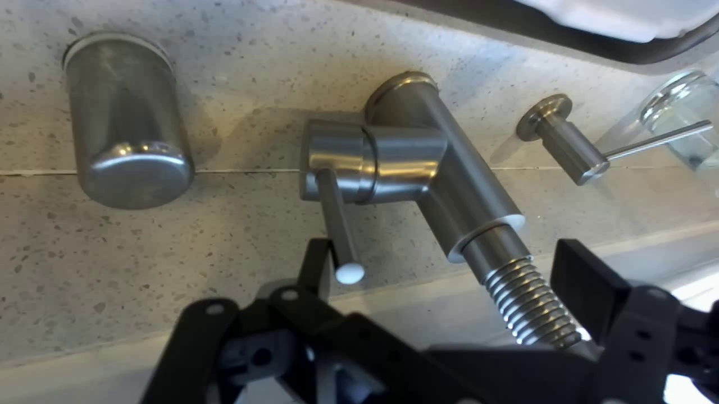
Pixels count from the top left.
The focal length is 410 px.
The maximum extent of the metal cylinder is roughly 7.7 cm.
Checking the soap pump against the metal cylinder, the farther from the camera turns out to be the soap pump.
